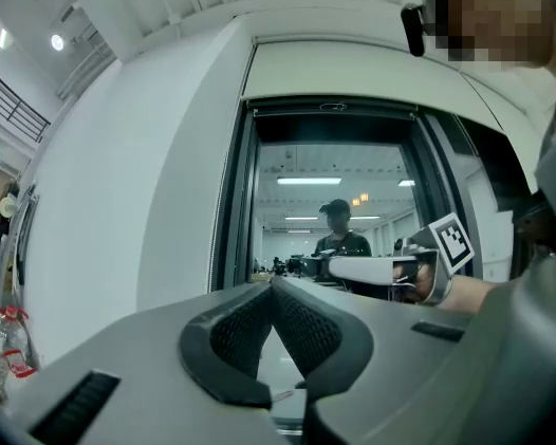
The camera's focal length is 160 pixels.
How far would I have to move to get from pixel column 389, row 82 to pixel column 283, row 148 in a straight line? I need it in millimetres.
That's roughly 2065 millimetres.

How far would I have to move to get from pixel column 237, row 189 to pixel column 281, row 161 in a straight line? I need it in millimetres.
That's roughly 2425 millimetres.

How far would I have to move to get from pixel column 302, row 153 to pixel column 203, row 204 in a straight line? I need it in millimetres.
That's roughly 2511 millimetres.

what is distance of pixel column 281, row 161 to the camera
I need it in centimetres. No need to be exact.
Roughly 272 centimetres from the viewpoint.

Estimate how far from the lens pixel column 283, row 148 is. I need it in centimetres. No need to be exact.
It's about 243 centimetres away.

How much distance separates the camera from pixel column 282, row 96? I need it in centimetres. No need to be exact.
55 centimetres, roughly.

